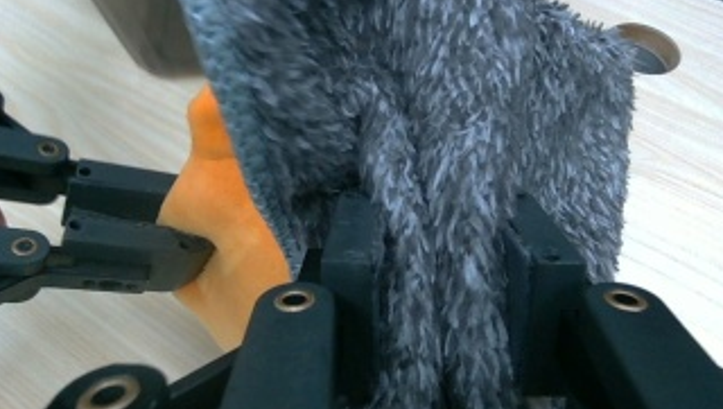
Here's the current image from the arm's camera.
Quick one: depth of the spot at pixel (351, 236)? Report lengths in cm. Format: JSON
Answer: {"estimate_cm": 8.1}
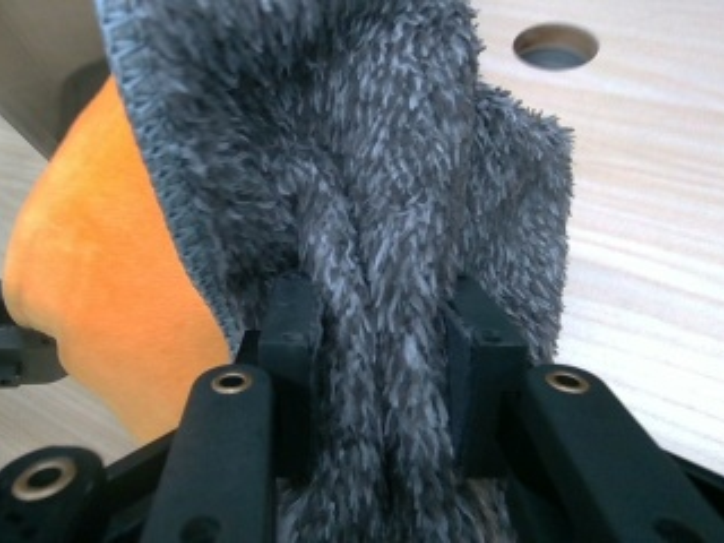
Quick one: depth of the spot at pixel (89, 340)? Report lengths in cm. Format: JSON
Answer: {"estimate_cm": 10.8}
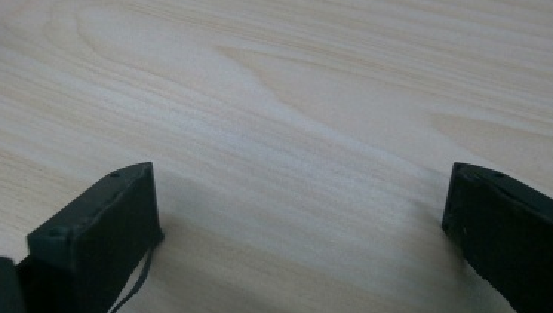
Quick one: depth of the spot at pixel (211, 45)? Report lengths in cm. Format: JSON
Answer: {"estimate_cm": 13.6}
